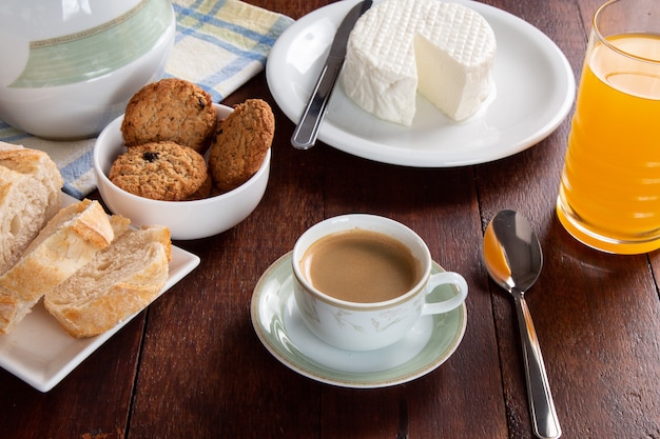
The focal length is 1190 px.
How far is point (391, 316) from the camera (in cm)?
68.7
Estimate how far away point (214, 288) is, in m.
0.775
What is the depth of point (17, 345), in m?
0.708
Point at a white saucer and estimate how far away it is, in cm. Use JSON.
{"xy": [347, 362], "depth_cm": 70.7}
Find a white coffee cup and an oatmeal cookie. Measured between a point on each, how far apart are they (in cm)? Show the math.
White coffee cup: pixel (379, 313), depth ≈ 68.1 cm
Oatmeal cookie: pixel (159, 171), depth ≈ 79.0 cm
Gap in the image plane ≈ 16.5 cm
Depth gap = 79.0 - 68.1 = 10.9 cm
Total distance = √(gap in the image plane² + depth gap²) = √(16.5² + 10.9²) = 19.8 cm
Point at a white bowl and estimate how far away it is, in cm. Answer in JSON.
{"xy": [176, 212], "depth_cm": 77.6}
